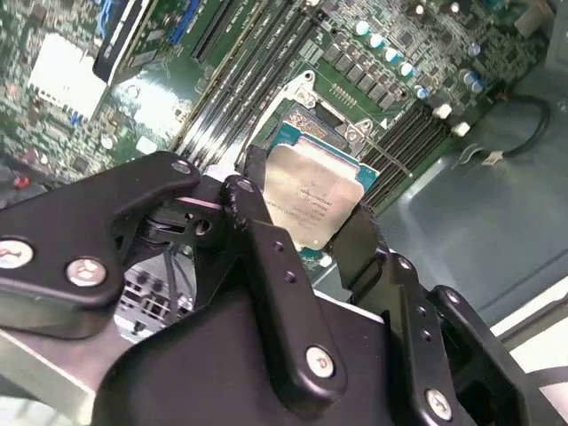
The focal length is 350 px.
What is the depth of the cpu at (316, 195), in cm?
14.6
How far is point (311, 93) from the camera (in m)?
0.248
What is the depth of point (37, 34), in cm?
23.2
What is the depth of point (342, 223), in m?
0.149
